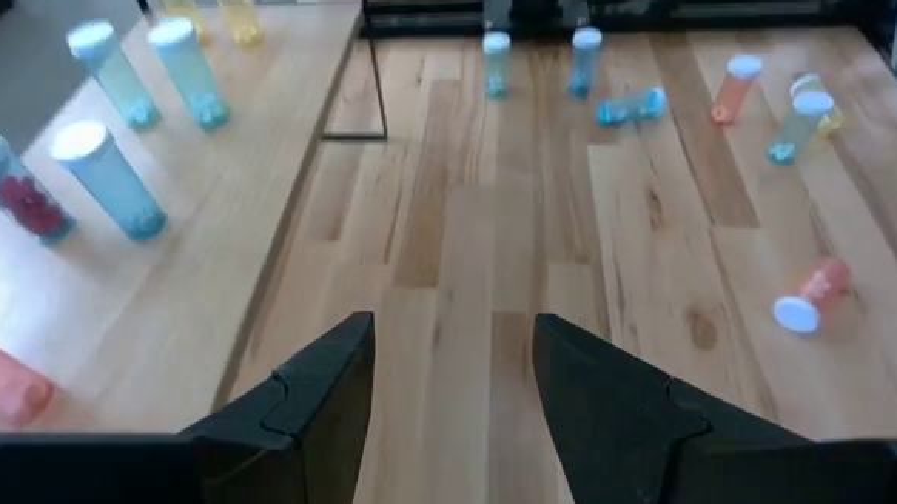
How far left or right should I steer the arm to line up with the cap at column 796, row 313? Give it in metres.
Right 0.252 metres.
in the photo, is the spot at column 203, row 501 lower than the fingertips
Yes.
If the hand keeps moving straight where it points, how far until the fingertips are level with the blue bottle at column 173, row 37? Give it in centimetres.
20.7 centimetres.
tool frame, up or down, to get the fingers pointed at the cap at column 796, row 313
Down.
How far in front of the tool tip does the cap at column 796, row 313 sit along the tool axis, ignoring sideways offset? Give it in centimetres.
21.3 centimetres.
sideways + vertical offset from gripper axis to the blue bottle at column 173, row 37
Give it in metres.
Left 0.149 metres / up 0.073 metres.
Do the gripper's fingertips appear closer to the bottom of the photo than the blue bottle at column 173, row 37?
Yes.
